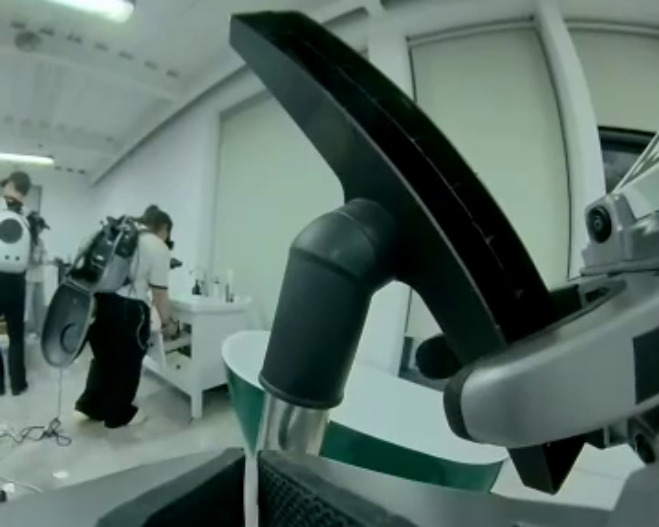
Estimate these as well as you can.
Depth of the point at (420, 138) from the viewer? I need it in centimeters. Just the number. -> 12.0
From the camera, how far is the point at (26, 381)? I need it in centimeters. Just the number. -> 115.6
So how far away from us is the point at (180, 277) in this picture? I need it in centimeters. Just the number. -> 237.5
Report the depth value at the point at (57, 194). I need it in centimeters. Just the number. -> 336.0
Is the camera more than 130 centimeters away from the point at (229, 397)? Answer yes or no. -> yes
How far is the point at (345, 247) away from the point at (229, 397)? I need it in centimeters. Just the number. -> 214.0
